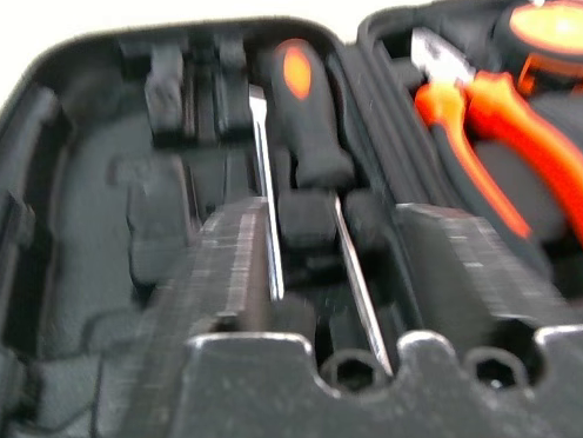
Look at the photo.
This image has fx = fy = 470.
### When you look at this picture and think about how far things are from the camera, which would you say is nearer, the thin shaft at x=356, y=276 or the spot at x=454, y=234? Tell me briefly.
The spot at x=454, y=234, it seems.

### What's the camera's distance to the spot at x=481, y=127? Round it. Tell me briefly.
Looks like 7 inches.

### Now determine: the spot at x=349, y=86 or the spot at x=516, y=327, which is farther from the camera? Tell me briefly.
I think the spot at x=349, y=86.

### Check whether the distance from the camera to the spot at x=243, y=426 is below 4 inches. (yes/no)
yes

### Is the spot at x=334, y=218 out past 3 inches from the camera? (yes/no)
yes

### Estimate the camera's range to the spot at x=580, y=106. Round it. Tell me briefly.
I'd say 7 inches.

### Calculate the distance from the thin shaft at x=356, y=276 to the spot at x=243, y=426. Round it. Tell me briefly.
Roughly 4 inches in a straight line.

